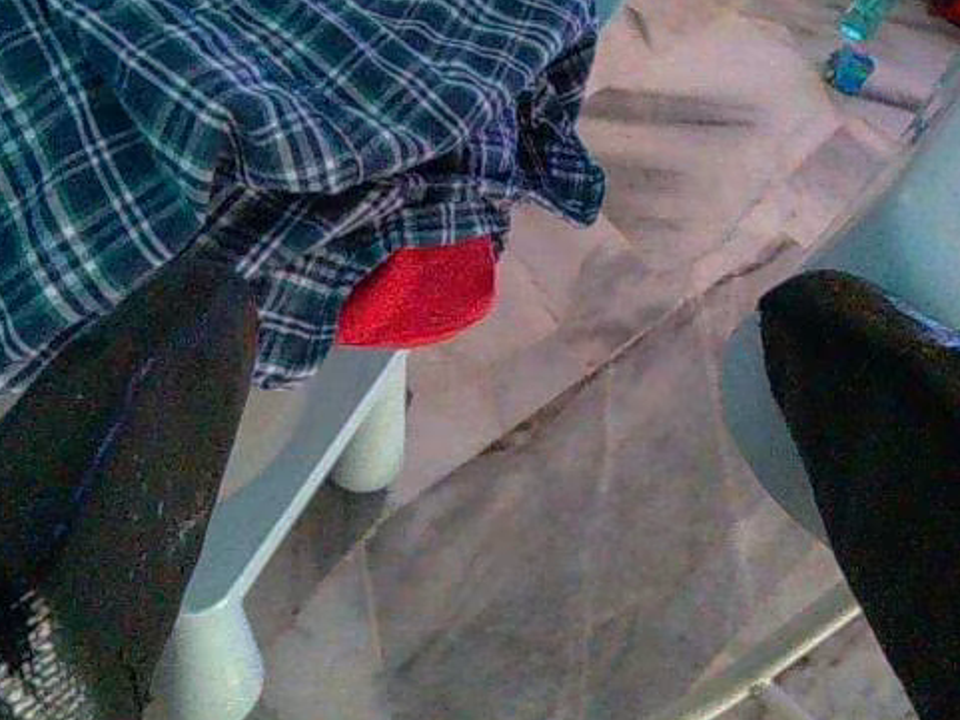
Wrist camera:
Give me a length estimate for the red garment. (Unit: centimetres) 5 cm.
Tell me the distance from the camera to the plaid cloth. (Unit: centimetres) 19 cm.
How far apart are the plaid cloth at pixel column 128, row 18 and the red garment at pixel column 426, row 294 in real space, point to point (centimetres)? 11 cm.
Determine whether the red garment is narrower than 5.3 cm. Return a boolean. True
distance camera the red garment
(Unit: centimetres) 24 cm.
